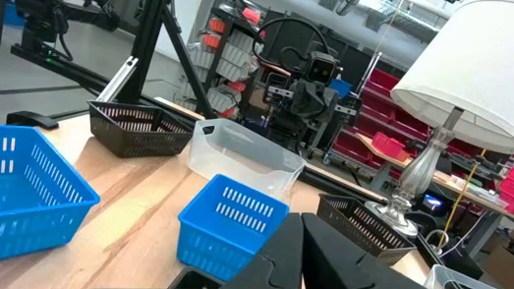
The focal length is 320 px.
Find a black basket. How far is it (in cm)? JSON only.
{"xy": [388, 251], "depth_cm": 47.2}
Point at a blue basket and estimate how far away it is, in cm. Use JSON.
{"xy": [24, 198], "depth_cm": 32.7}
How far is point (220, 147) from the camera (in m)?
0.68
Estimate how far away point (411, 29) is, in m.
4.33
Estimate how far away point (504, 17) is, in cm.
49.9
